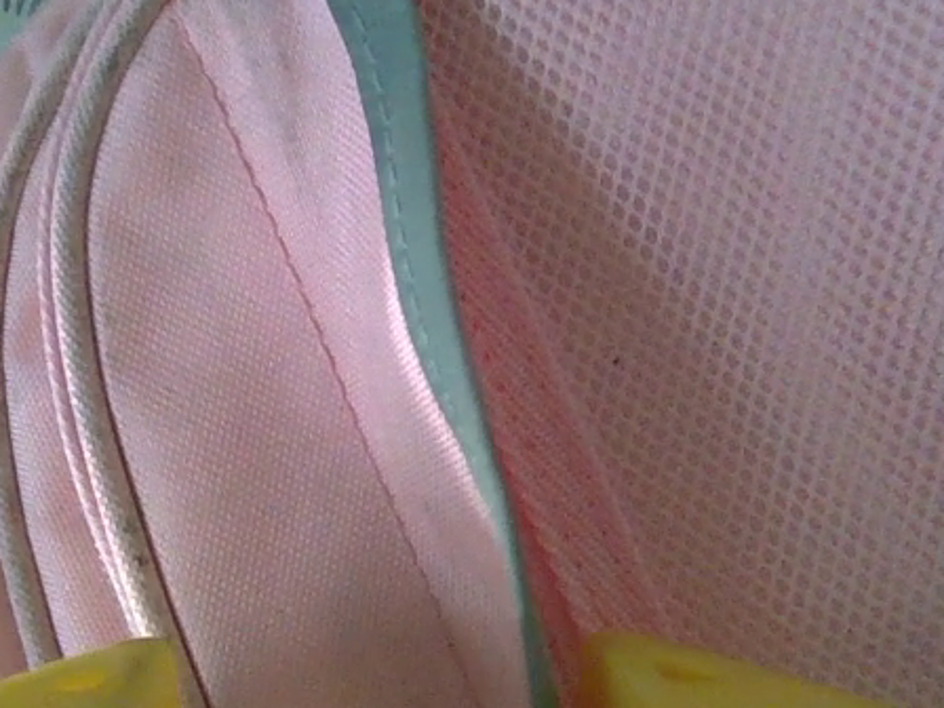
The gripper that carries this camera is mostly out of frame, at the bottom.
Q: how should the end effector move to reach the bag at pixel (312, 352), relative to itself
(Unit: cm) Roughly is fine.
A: Left: 1 cm, up: 3 cm and forward: 1 cm
